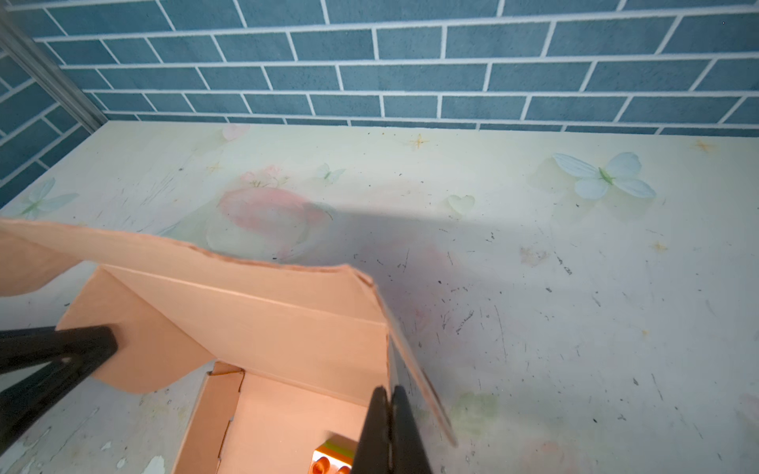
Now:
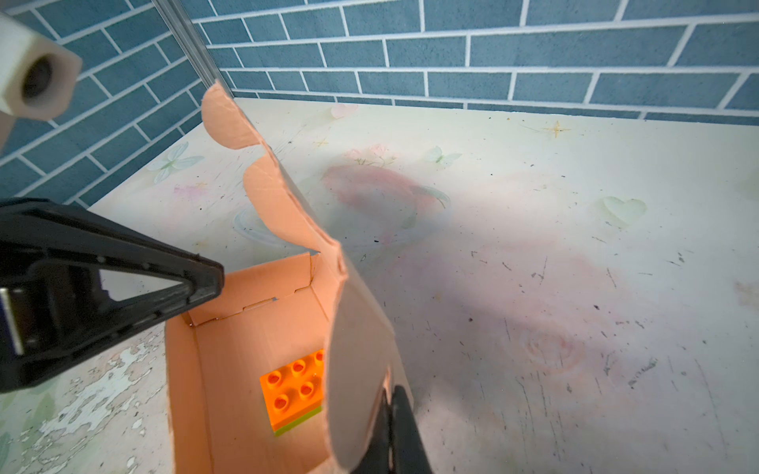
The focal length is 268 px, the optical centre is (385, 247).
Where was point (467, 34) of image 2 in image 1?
[336, 64]
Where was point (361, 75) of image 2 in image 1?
[247, 97]
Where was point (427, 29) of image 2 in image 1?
[300, 58]
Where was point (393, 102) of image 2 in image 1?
[284, 121]
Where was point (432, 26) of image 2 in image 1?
[304, 56]
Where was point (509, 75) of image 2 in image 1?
[377, 97]
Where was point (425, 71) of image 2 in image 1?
[307, 94]
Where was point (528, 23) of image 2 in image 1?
[381, 57]
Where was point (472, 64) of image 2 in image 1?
[346, 88]
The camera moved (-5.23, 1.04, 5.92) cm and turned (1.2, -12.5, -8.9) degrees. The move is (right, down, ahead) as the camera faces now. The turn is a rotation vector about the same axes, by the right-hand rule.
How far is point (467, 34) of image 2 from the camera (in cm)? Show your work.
Same point in image 1: (336, 64)
Lens distortion: small, but non-square pixels can throw off triangulation
Depth by eye ≈ 34.9 cm
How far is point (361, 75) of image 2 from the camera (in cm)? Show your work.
Same point in image 1: (247, 97)
Lens distortion: small, but non-square pixels can throw off triangulation
Depth by eye ≈ 45.7 cm
